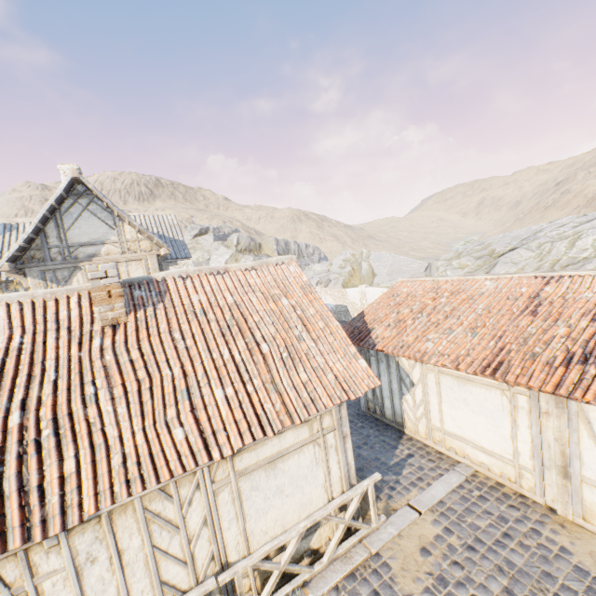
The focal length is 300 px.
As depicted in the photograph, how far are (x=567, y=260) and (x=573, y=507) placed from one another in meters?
13.8

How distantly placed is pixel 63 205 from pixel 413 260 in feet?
82.8

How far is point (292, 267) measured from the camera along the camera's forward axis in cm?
842

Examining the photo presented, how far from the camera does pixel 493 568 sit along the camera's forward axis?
528 centimetres

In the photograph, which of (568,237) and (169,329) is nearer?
(169,329)

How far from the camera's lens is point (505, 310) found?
7.47m

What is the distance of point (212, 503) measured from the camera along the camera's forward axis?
4.84 metres

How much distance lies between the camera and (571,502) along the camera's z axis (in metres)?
5.86

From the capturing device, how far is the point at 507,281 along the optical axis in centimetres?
859

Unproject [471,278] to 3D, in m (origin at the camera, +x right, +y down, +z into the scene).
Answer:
(5.70, -0.63, 9.77)

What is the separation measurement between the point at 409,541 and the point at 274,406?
395 cm

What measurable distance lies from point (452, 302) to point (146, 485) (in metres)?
8.65

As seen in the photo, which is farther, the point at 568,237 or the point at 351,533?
the point at 568,237

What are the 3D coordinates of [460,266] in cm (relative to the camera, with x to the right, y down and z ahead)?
(1055, -203, 1934)

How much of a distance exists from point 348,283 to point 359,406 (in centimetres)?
2165

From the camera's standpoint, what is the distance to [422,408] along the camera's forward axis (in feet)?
28.7

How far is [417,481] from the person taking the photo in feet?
24.5

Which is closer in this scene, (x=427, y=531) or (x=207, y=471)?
(x=207, y=471)

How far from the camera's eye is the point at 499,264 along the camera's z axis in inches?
662

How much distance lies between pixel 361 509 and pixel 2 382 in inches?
294

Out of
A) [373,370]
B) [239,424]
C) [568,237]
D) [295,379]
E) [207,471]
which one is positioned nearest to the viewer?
[207,471]

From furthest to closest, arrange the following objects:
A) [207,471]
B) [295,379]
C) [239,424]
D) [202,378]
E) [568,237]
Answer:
[568,237] > [295,379] > [202,378] > [239,424] > [207,471]

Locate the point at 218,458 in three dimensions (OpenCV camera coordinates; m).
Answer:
(-1.27, 2.56, 4.74)
